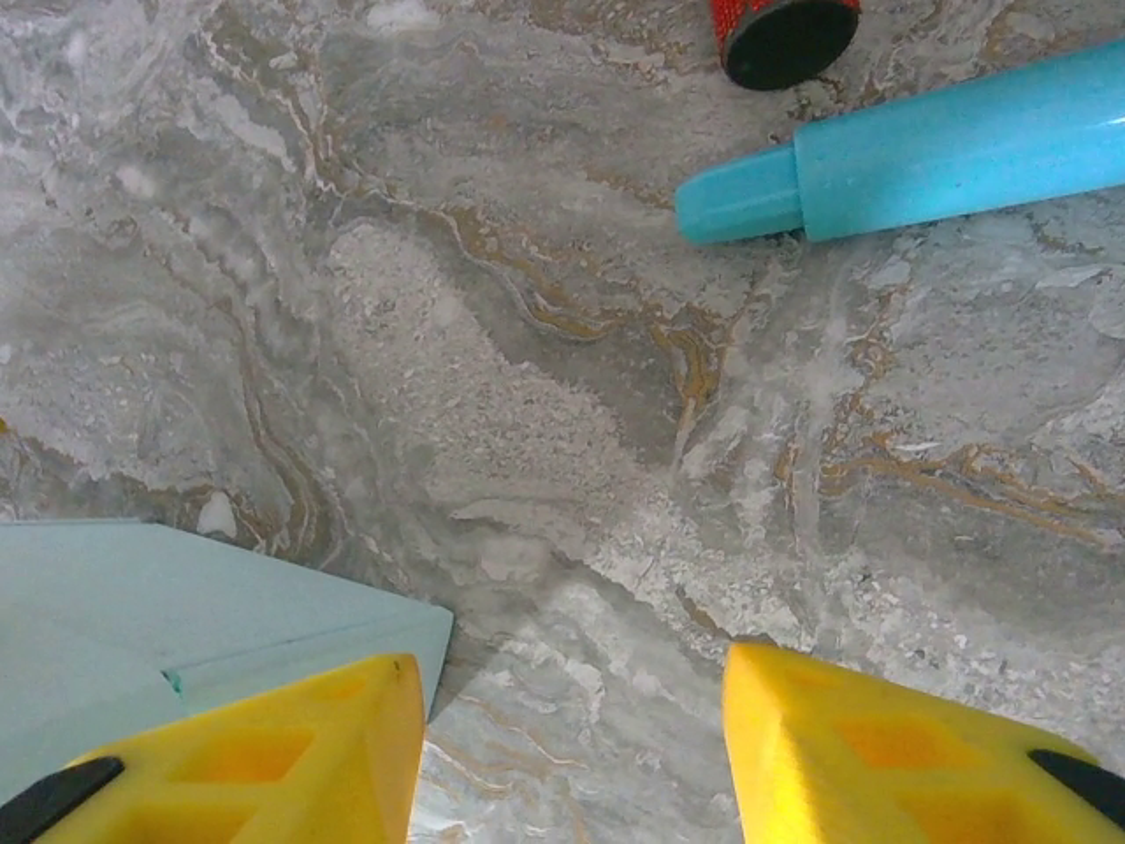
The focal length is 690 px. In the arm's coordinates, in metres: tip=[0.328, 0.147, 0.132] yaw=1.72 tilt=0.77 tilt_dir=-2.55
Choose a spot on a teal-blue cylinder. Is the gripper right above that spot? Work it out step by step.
Teal-blue cylinder: at (932, 159)
Spot straight below the gripper: (723, 633)
Gap right in the picture ≈ 0.066 m
Gap up in the picture ≈ 0.115 m
Picture right, in the arm's axes = (cos(yaw), sin(yaw)) = (cos(1.72), sin(1.72)) = (-0.149, 0.989)
Picture up, in the arm's axes = (-sin(yaw), cos(yaw)) = (-0.989, -0.149)
Move = gap right × picture right + gap up × picture up = 0.066 × (-0.149, 0.989) + 0.115 × (-0.989, -0.149) = (-0.124, 0.048) m
Goal = tip + move = (0.328, 0.147) + (-0.124, 0.048) = (0.204, 0.195) m
Distance to move = √((-0.124)² + 0.048²) = 0.133 m
Lined up (within 0.02 m)? 0.133 ≥ 0.02, so no
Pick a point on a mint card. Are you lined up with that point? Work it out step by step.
Mint card: at (159, 607)
Spot straight below the gripper: (723, 633)
Gap right in the picture ≈ -0.132 m
Gap up in the picture ≈ 0.010 m
Picture right, in the arm's axes = (cos(yaw), sin(yaw)) = (cos(1.72), sin(1.72)) = (-0.149, 0.989)
Picture up, in the arm's axes = (-sin(yaw), cos(yaw)) = (-0.989, -0.149)
Move = gap right × picture right + gap up × picture up = -0.132 × (-0.149, 0.989) + 0.010 × (-0.989, -0.149) = (0.010, -0.132) m
Goal = tip + move = (0.328, 0.147) + (0.010, -0.132) = (0.338, 0.015) m
Distance to move = √(0.010² + (-0.132)²) = 0.132 m
Lined up (within 0.02 m)? 0.132 ≥ 0.02, so no
